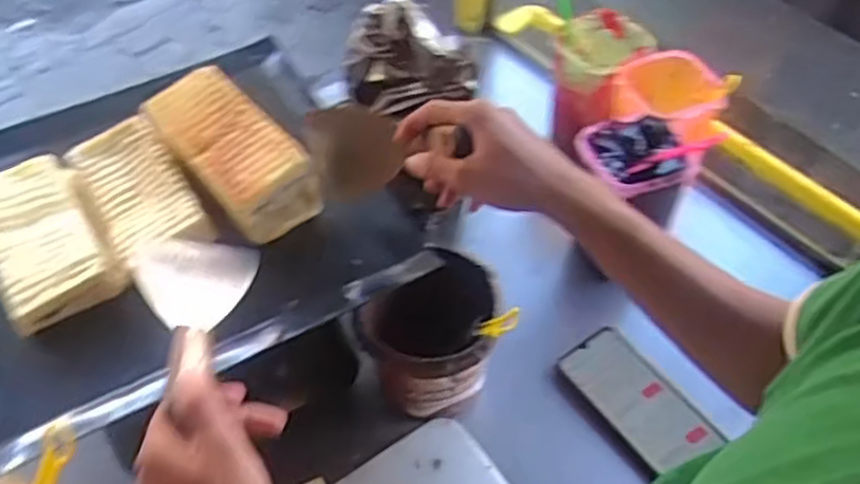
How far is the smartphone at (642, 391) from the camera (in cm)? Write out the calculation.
Edges: (581, 342), (693, 458)
True span across the view ≈ 15.4 cm
Span in pixels = √((693 - 581)² + (458 - 342)²) = 161 px
Focal length ≈ 750 px
Distance = focal length · true span / span in pixels = 750 · 15.4 / 161 = 71.7 cm
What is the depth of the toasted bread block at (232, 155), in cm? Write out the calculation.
Edges: (180, 78), (305, 221)
True span across the view ≈ 17.6 cm
Span in pixels = √((305 - 180)² + (221 - 78)²) = 190 px
Distance = focal length · true span / span in pixels = 750 · 17.6 / 190 = 69.5 cm
